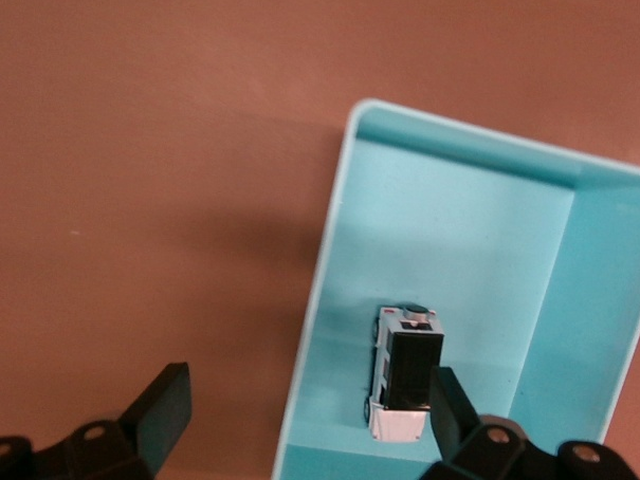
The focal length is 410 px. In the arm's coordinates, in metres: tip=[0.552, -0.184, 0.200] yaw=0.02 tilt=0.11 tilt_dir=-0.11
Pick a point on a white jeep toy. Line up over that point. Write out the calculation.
White jeep toy: at (404, 374)
Where the gripper would land: (302, 266)
Offset right in the image ~ 0.079 m
Offset up in the image ~ -0.082 m
Image right, in the arm's axes = (cos(yaw), sin(yaw)) = (cos(0.02), sin(0.02)) = (1.000, 0.020)
Image up, in the arm's axes = (-sin(yaw), cos(yaw)) = (-0.020, 1.000)
Move = offset right * image right + offset up * image up = 0.079 * (1.000, 0.020) + (-0.082) * (-0.020, 1.000) = (0.081, -0.080) m
Goal = tip + move = (0.552, -0.184) + (0.081, -0.080) = (0.633, -0.264) m
Distance to move = sqrt(0.081**2 + (-0.080)**2) = 0.114 m
Lined up already (within 0.02 m)? 0.114 >= 0.02, so no
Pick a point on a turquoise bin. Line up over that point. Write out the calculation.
Turquoise bin: at (624, 322)
Where the gripper would land: (302, 266)
Offset right in the image ~ 0.245 m
Offset up in the image ~ -0.037 m
Image right, in the arm's axes = (cos(yaw), sin(yaw)) = (cos(0.02), sin(0.02)) = (1.000, 0.020)
Image up, in the arm's axes = (-sin(yaw), cos(yaw)) = (-0.020, 1.000)
Move = offset right * image right + offset up * image up = 0.245 * (1.000, 0.020) + (-0.037) * (-0.020, 1.000) = (0.246, -0.032) m
Goal = tip + move = (0.552, -0.184) + (0.246, -0.032) = (0.798, -0.216) m
Distance to move = sqrt(0.246**2 + (-0.032)**2) = 0.248 m
Lined up already (within 0.02 m)? 0.248 >= 0.02, so no
